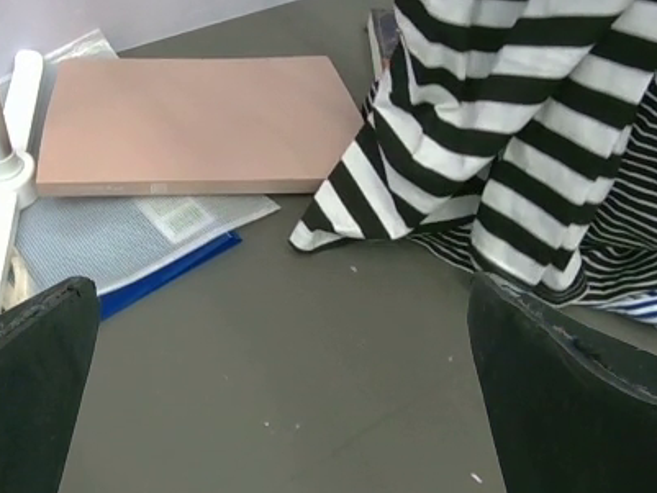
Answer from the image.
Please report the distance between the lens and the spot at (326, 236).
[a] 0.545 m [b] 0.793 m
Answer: [a] 0.545 m
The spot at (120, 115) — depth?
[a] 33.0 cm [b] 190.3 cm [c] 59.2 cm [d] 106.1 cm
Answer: [c] 59.2 cm
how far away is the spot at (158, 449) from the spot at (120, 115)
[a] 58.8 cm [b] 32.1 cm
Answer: [b] 32.1 cm
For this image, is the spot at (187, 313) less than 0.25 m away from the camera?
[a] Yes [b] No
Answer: [b] No
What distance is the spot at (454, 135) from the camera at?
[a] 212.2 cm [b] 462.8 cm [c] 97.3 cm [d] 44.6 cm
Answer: [d] 44.6 cm
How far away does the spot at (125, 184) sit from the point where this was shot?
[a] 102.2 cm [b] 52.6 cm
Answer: [b] 52.6 cm
